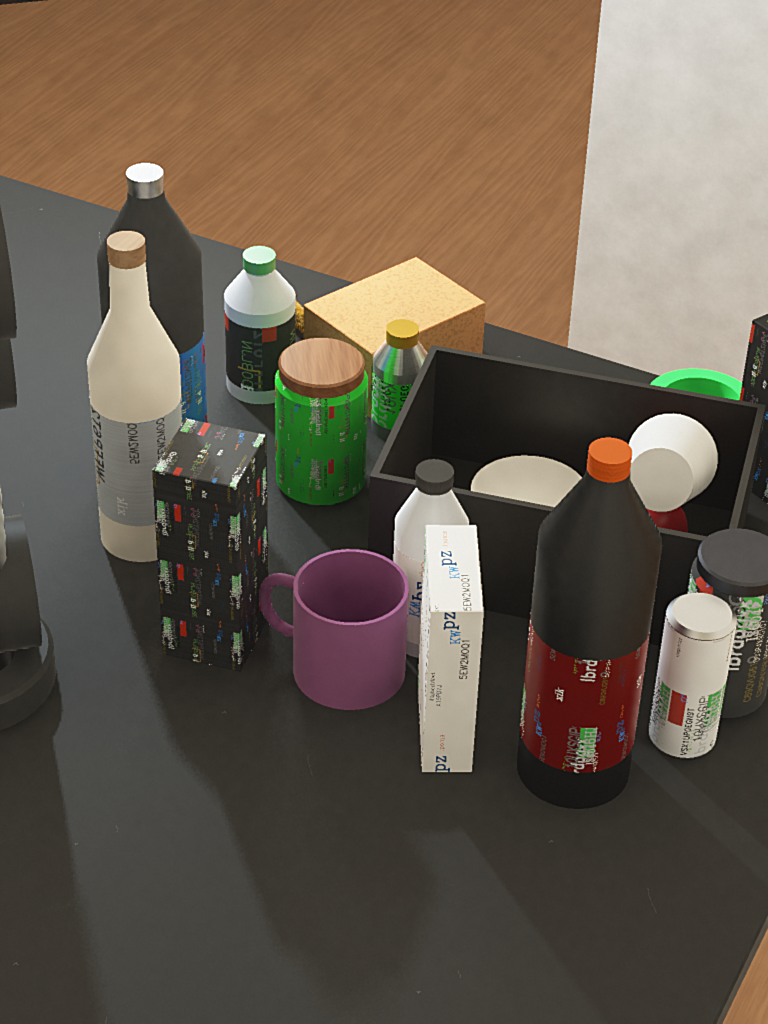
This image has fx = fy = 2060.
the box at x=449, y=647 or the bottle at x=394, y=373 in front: the box
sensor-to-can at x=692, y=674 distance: 1.56 meters
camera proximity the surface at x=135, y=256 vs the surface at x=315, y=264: the surface at x=135, y=256
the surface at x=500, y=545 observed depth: 1.70 meters
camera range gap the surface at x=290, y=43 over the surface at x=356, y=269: 0.72 meters
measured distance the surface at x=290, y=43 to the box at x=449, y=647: 3.31 meters
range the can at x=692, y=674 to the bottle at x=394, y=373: 0.47 meters
